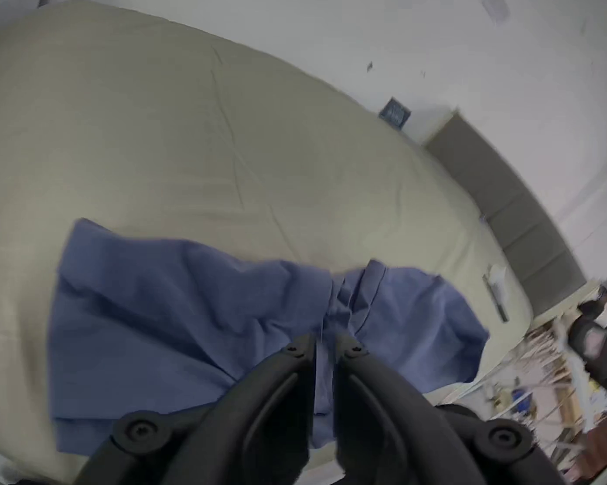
Is distance camera to the spot at x=483, y=322 smaller than 90 centimeters? Return a boolean.
True
Which sits closer to the camera, the spot at x=274, y=290 or the spot at x=344, y=68, in this frame?
The spot at x=274, y=290
How far into the scene is the spot at x=508, y=106, counting from the camera? (in cm)
Around 115.1 centimeters
Of the spot at x=248, y=320 and the spot at x=439, y=189, which sits deeper in the scene?
The spot at x=439, y=189
Depth estimate for the spot at x=385, y=21, please. (in cm)
Around 75.9 centimeters
What's the straight distance from the spot at x=274, y=290 over to the spot at x=385, y=21? (in cm)
Around 123.1 centimeters
Please estimate how far the spot at x=508, y=106 lies from the spot at x=483, y=322. (in cm)
Around 168.7 centimeters
